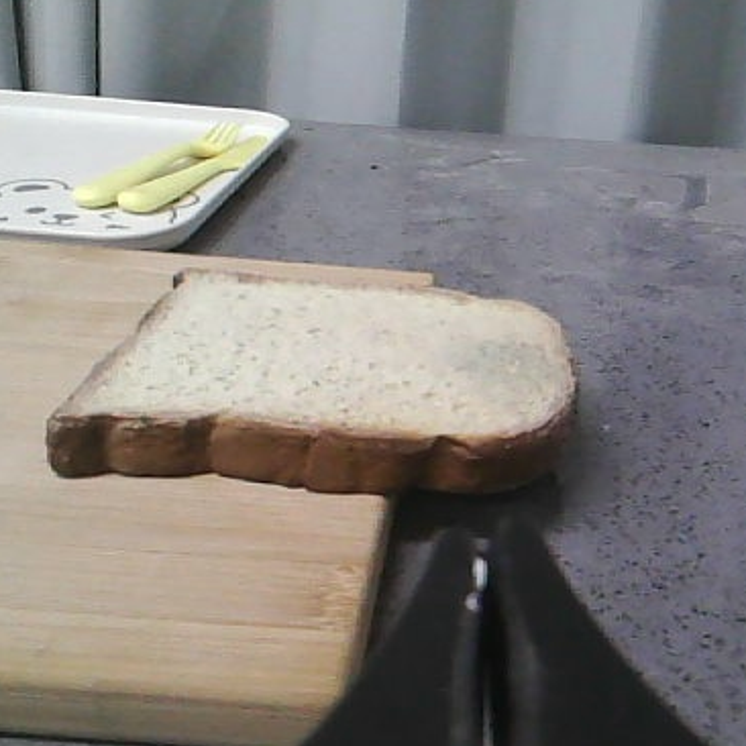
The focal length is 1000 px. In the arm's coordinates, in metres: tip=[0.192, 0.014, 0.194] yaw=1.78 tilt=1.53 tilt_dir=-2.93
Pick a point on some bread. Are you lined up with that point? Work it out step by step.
Bread: at (323, 388)
Going straight down, the gripper lands: below the image
Gap right in the image ≈ -0.048 m
Gap up in the image ≈ 0.161 m
Image right, in the arm's axes = (cos(yaw), sin(yaw)) = (cos(1.78), sin(1.78)) = (-0.208, 0.978)
Image up, in the arm's axes = (-sin(yaw), cos(yaw)) = (-0.978, -0.208)
Move = gap right × image right + gap up × image up = -0.048 × (-0.208, 0.978) + 0.161 × (-0.978, -0.208) = (-0.147, -0.080) m
Goal = tip + move = (0.192, 0.014) + (-0.147, -0.080) = (0.045, -0.066) m
Length of the move = √((-0.147)² + (-0.080)²) = 0.167 m
Lined up (within 0.02 m)? 0.167 ≥ 0.02, so no
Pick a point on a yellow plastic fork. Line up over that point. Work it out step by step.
Yellow plastic fork: at (100, 190)
Going straight down, the gripper lands: below the image
Gap right in the image ≈ -0.196 m
Gap up in the image ≈ 0.400 m
Image right, in the arm's axes = (cos(yaw), sin(yaw)) = (cos(1.78), sin(1.78)) = (-0.208, 0.978)
Image up, in the arm's axes = (-sin(yaw), cos(yaw)) = (-0.978, -0.208)
Move = gap right × image right + gap up × image up = -0.196 × (-0.208, 0.978) + 0.400 × (-0.978, -0.208) = (-0.350, -0.275) m
Goal = tip + move = (0.192, 0.014) + (-0.350, -0.275) = (-0.158, -0.261) m
Length of the move = √((-0.350)² + (-0.275)²) = 0.445 m
Lined up before the move (within 0.02 m)? 0.445 ≥ 0.02, so no
